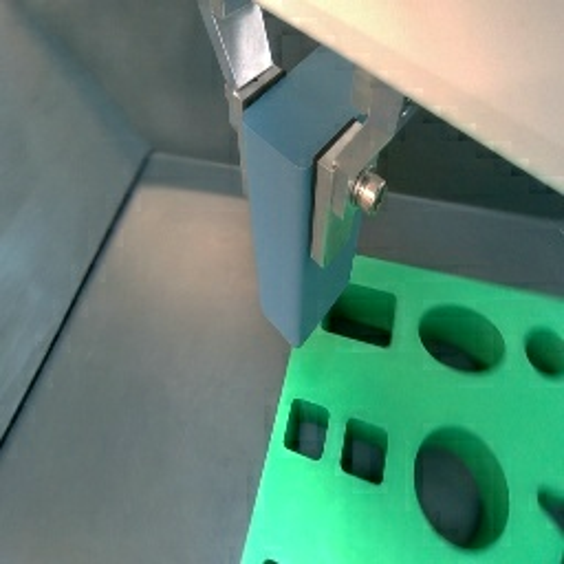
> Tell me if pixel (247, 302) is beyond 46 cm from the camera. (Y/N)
N
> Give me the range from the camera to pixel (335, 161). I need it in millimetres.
Somewhere near 107 mm.
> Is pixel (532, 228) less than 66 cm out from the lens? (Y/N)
Y
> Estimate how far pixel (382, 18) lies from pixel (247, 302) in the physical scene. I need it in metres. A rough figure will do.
Around 0.27 m, point to point.
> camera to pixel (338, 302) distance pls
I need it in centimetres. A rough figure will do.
29 cm, roughly.
